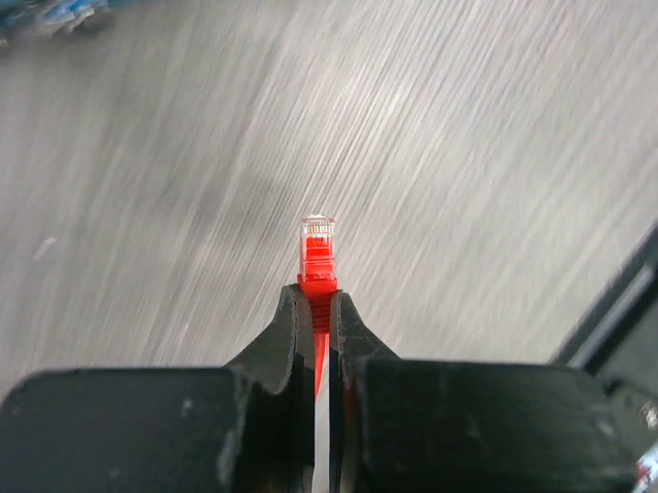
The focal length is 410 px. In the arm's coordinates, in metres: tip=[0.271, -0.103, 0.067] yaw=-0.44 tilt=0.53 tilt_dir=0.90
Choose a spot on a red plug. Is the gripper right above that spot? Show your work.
Red plug: at (316, 277)
Spot straight below the gripper: (307, 247)
Error right in the picture ≈ -0.003 m
Error up in the picture ≈ 0.014 m, after correcting for the viewing angle (in raw pixels, the point is below the landing spot)
Picture right, in the arm's axes = (cos(yaw), sin(yaw)) = (cos(-0.44), sin(-0.44)) = (0.905, -0.426)
Picture up, in the arm's axes = (-sin(yaw), cos(yaw)) = (0.426, 0.905)
Move = error right × picture right + error up × picture up = -0.003 × (0.905, -0.426) + 0.014 × (0.426, 0.905) = (0.003, 0.014) m
Target = tip + move = (0.271, -0.103) + (0.003, 0.014) = (0.274, -0.089) m
Length of the move = √(0.003² + 0.014²) = 0.014 m
Lined up (within 0.02 m)? 0.014 < 0.02, so yes
